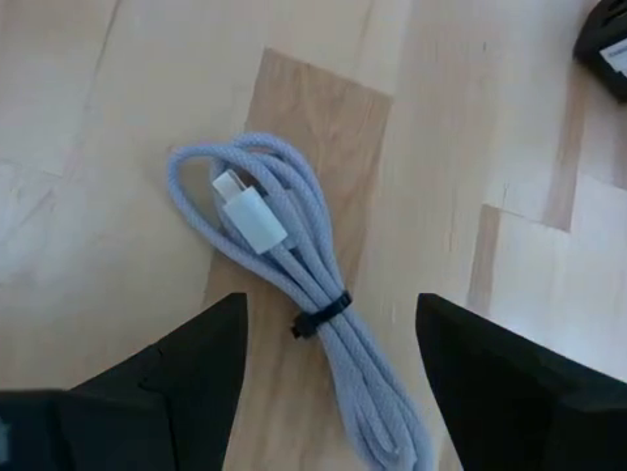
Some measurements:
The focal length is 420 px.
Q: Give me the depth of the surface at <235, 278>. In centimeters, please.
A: Around 12.3 centimeters.
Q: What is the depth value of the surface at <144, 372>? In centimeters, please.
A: Around 6.4 centimeters.
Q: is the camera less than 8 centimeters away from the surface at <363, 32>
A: No.
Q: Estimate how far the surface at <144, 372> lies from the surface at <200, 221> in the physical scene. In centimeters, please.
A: Around 5.8 centimeters.
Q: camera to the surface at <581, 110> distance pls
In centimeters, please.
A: Around 17.8 centimeters.
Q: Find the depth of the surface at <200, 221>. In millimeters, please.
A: Around 117 millimeters.
